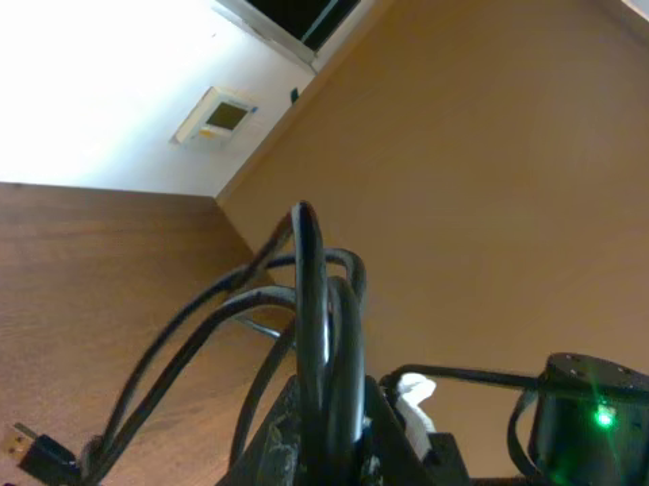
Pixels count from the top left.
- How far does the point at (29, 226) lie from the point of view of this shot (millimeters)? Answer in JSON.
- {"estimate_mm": 624}
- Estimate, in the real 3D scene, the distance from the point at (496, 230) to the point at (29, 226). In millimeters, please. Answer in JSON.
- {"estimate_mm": 735}
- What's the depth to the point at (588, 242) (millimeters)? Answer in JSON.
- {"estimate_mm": 700}
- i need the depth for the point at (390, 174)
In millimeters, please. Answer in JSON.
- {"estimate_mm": 863}
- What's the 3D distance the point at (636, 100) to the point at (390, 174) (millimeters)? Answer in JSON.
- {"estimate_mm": 420}
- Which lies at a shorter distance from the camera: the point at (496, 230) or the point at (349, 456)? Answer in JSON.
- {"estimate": "point at (349, 456)"}
